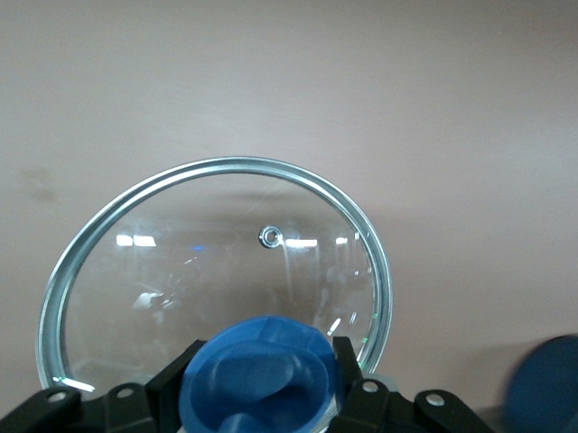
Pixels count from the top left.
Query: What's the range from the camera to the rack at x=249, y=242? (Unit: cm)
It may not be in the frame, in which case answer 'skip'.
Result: skip
Query: How far is the spot at x=149, y=96 from me, looking through this camera? (Unit: cm)
Result: 31.1 cm
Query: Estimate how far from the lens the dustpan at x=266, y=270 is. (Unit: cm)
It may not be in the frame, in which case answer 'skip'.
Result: skip
Query: I'd like to know the distance between the spot at x=159, y=128 and the spot at x=501, y=308. (Unit: cm)
Result: 38.3 cm
